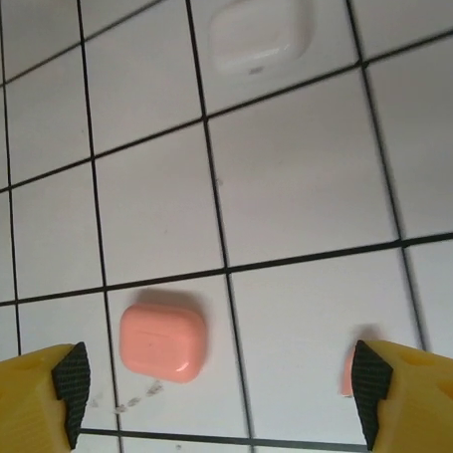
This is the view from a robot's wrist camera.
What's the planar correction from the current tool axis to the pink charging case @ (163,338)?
3cm to the left / 10cm down
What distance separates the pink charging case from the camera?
24cm
